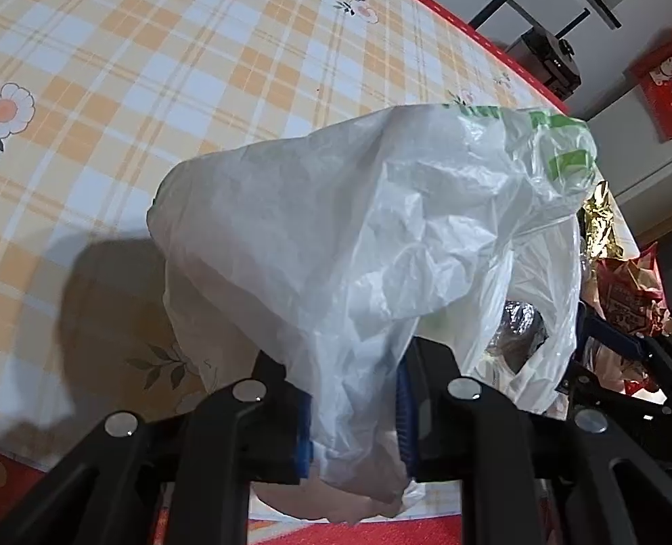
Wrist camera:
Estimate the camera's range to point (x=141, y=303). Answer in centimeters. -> 18.3 cm
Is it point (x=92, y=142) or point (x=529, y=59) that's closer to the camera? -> point (x=92, y=142)
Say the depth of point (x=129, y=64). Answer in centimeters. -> 21.8 cm
